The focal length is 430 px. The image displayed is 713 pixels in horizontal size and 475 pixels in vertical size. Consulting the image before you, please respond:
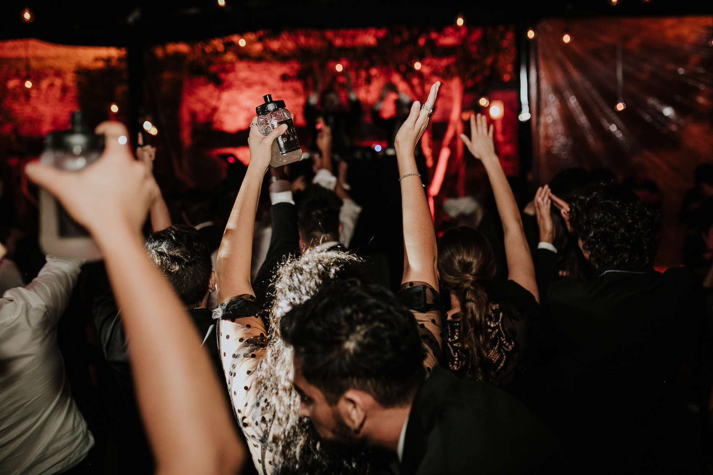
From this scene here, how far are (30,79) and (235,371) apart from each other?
5668 mm

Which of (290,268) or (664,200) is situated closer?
(290,268)

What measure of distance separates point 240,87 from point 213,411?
5.47 meters

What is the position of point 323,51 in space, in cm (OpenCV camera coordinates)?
(-41, -236, 540)

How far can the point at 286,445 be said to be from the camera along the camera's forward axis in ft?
3.24

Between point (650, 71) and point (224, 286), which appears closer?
point (224, 286)

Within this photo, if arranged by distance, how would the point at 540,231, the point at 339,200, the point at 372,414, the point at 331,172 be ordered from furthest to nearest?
the point at 331,172 > the point at 339,200 > the point at 540,231 > the point at 372,414

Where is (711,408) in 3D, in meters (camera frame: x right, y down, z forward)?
(1.23, 0.59, 1.47)

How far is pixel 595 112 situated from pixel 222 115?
15.6ft

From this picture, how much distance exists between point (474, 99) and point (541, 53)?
911mm

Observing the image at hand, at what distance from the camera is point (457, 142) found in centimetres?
542

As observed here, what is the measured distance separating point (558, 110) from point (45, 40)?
19.3 ft

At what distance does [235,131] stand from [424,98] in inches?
97.4

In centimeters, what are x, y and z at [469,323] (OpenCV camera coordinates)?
(44, 34, 165)

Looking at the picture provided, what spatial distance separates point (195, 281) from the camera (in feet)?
5.32

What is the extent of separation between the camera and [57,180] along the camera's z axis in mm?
622

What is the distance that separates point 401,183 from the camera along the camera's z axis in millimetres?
1386

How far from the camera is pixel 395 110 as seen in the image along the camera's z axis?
16.5 ft

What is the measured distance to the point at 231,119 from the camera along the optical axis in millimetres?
5527

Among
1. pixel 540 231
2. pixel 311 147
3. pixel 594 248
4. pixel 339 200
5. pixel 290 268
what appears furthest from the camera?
pixel 311 147

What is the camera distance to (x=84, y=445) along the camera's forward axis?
1780 millimetres

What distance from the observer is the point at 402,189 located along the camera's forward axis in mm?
1377
